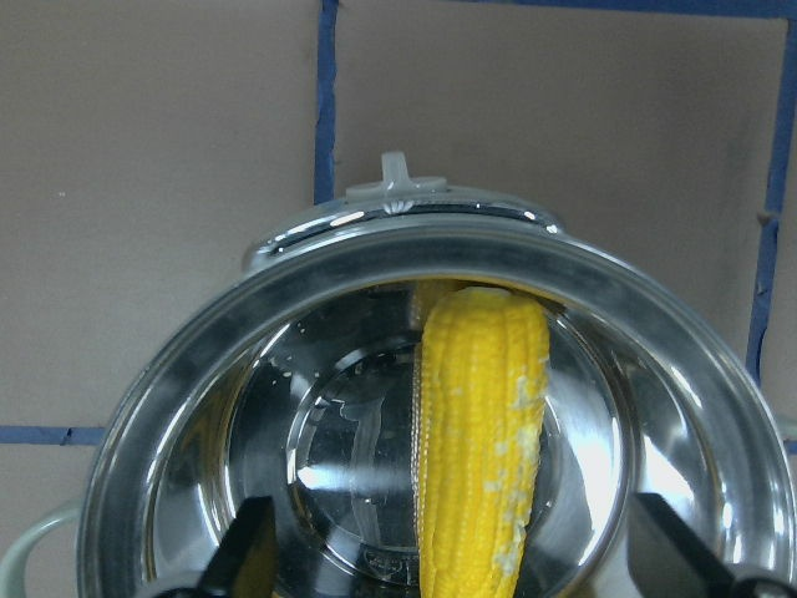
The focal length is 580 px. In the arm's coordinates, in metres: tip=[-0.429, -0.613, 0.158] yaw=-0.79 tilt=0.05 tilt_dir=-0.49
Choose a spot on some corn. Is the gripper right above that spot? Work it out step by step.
Corn: at (486, 335)
Spot straight below the gripper: (427, 430)
Error right in the image ≈ 0.023 m
Error up in the image ≈ 0.038 m
Image right, in the arm's axes = (cos(yaw), sin(yaw)) = (cos(-0.79), sin(-0.79)) = (0.704, -0.710)
Image up, in the arm's axes = (-sin(yaw), cos(yaw)) = (0.710, 0.704)
Move = error right × image right + error up × image up = 0.023 × (0.704, -0.710) + 0.038 × (0.710, 0.704) = (0.043, 0.010) m
Target = tip + move = (-0.429, -0.613) + (0.043, 0.010) = (-0.386, -0.603) m
Distance to move = √(0.043² + 0.010²) = 0.044 m
Lined up (within 0.02 m)? 0.044 ≥ 0.02, so no
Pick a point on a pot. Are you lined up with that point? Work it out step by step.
Pot: at (278, 395)
Spot straight below the gripper: (427, 430)
Error right in the image ≈ -0.065 m
Error up in the image ≈ 0.004 m
Image right, in the arm's axes = (cos(yaw), sin(yaw)) = (cos(-0.79), sin(-0.79)) = (0.704, -0.710)
Image up, in the arm's axes = (-sin(yaw), cos(yaw)) = (0.710, 0.704)
Move = error right × image right + error up × image up = -0.065 × (0.704, -0.710) + 0.004 × (0.710, 0.704) = (-0.043, 0.049) m
Target = tip + move = (-0.429, -0.613) + (-0.043, 0.049) = (-0.472, -0.564) m
Distance to move = √((-0.043)² + 0.049²) = 0.065 m
Lined up (within 0.02 m)? 0.065 ≥ 0.02, so no
